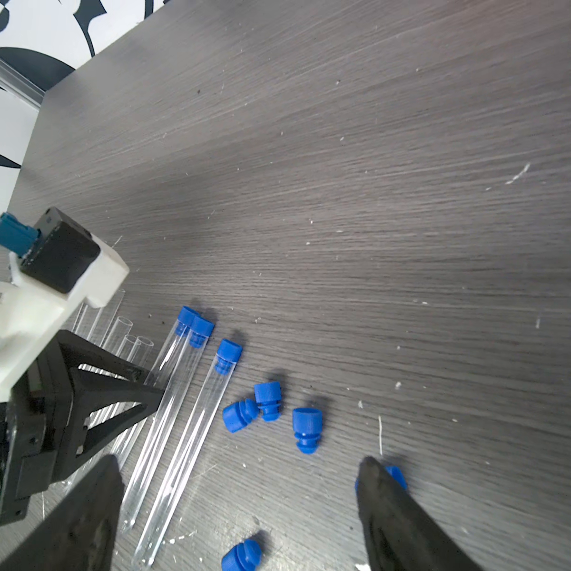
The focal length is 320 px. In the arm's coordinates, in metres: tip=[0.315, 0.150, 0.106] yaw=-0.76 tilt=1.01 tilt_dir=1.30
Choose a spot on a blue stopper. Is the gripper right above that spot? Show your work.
Blue stopper: at (307, 417)
Spot straight below the gripper: (360, 451)
Gap right in the image ≈ -0.022 m
Gap up in the image ≈ 0.016 m
Image right, in the arm's axes = (cos(yaw), sin(yaw)) = (cos(-0.76), sin(-0.76)) = (0.725, -0.689)
Image up, in the arm's axes = (-sin(yaw), cos(yaw)) = (0.689, 0.725)
Move = gap right * image right + gap up * image up = -0.022 * (0.725, -0.689) + 0.016 * (0.689, 0.725) = (-0.005, 0.027) m
New position = tip + move = (0.315, 0.150) + (-0.005, 0.027) = (0.310, 0.177) m
Distance to move = sqrt((-0.005)^2 + 0.027^2) = 0.027 m
Lined up (within 0.02 m)? 0.027 >= 0.02, so no
